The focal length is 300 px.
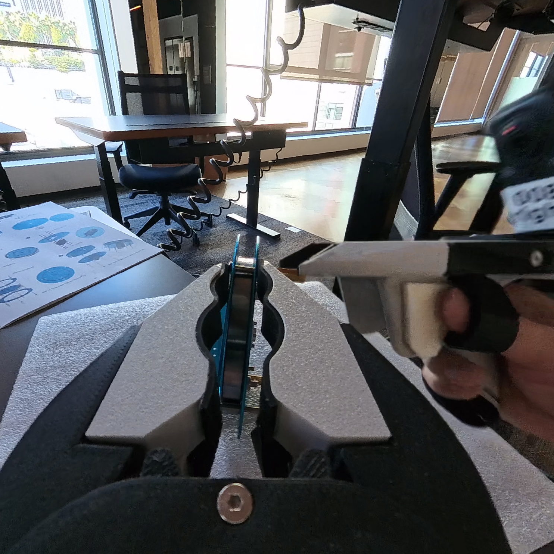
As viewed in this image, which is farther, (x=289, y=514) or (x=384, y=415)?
(x=384, y=415)

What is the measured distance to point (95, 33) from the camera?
2719mm

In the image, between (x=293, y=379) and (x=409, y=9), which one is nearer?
(x=293, y=379)

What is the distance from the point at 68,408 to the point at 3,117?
3.64m

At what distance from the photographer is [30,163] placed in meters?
2.49

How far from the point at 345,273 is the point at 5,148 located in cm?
130.3

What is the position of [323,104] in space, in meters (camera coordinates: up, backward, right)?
(2.790, -5.256, 0.702)

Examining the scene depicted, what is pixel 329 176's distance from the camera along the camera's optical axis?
4190 millimetres

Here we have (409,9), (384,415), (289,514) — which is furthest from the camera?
(409,9)

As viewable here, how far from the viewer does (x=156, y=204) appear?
2.77 m

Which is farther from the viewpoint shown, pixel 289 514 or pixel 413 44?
pixel 413 44

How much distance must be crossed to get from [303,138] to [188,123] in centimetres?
378.8

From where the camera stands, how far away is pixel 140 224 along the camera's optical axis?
2.31 m

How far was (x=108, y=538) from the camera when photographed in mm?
41

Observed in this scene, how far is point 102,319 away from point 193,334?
0.24 metres

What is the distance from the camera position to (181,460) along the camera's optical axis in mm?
70

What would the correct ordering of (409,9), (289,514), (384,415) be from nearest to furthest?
(289,514)
(384,415)
(409,9)

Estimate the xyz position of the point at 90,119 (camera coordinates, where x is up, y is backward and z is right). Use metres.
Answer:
(0.802, -1.503, -0.972)

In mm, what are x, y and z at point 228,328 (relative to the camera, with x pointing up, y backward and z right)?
(-24, -133, -23)

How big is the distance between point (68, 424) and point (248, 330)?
0.267 ft

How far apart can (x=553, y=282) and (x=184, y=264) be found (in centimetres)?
181.3

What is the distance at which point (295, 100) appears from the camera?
4774 mm

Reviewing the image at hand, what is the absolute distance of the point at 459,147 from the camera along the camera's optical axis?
16.391ft
